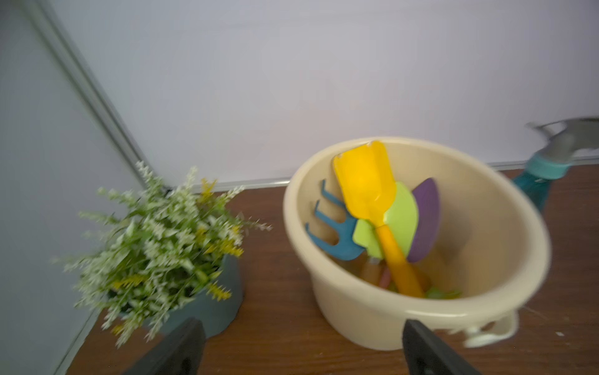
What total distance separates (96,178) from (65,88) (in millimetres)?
146

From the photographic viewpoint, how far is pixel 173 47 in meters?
0.364

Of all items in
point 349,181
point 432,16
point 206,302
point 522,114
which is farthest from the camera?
point 522,114

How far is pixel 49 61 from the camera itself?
0.339 metres

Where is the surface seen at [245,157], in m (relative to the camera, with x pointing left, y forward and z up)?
(0.129, 0.503, 0.101)

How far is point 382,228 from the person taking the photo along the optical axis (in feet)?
0.845

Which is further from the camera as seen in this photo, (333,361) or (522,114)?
(522,114)

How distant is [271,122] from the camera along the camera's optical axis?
0.452 m

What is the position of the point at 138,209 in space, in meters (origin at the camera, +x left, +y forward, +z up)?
(0.152, 0.198, -0.006)

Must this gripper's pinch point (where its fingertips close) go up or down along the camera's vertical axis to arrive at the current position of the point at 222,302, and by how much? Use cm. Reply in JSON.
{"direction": "down", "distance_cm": 6.5}

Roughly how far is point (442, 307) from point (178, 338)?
149 millimetres

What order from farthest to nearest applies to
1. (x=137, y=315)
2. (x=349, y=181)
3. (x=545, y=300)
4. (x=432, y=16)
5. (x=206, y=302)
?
1. (x=432, y=16)
2. (x=545, y=300)
3. (x=349, y=181)
4. (x=206, y=302)
5. (x=137, y=315)

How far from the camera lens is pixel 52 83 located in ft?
1.117

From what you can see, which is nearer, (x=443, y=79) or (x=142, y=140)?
(x=443, y=79)

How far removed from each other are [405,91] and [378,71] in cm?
7.1

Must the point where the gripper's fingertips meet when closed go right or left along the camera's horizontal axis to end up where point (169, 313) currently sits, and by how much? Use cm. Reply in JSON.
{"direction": "left", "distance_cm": 12.4}

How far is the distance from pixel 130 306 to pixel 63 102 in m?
0.384

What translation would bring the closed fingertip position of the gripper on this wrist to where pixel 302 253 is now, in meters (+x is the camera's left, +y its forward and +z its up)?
(-0.002, 0.071, 0.012)

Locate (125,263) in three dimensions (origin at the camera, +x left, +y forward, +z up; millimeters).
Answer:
(156, 187, -50)

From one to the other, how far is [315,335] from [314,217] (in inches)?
6.01

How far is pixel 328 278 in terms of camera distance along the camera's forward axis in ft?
0.497

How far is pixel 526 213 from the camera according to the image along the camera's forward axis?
0.563 ft

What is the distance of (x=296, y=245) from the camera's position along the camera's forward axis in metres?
0.172

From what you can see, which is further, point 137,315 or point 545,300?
point 545,300

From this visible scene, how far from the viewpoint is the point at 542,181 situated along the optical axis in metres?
0.229

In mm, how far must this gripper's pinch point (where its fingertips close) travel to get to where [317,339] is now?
229

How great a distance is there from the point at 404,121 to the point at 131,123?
1.920ft
